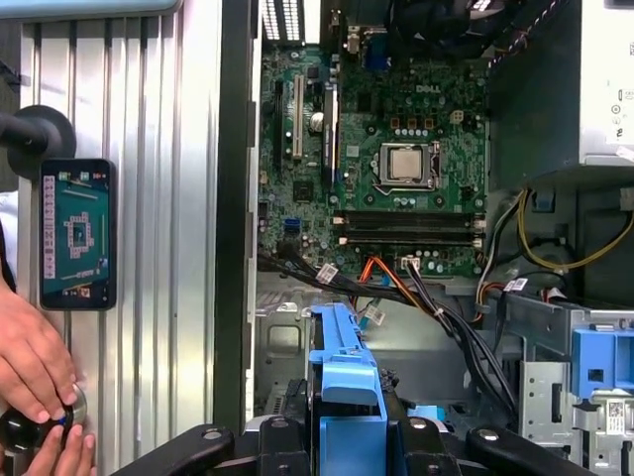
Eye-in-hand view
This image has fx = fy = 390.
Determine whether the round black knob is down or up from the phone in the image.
down
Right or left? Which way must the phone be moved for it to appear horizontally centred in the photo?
right
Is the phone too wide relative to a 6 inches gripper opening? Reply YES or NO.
NO
